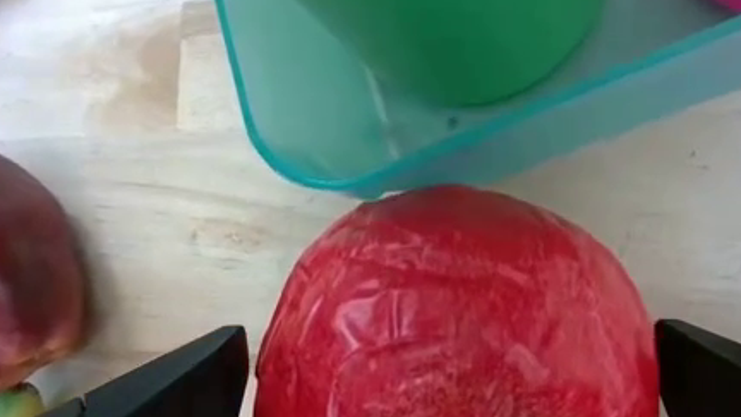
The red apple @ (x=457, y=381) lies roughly 3.4 centimetres from the fingertips.
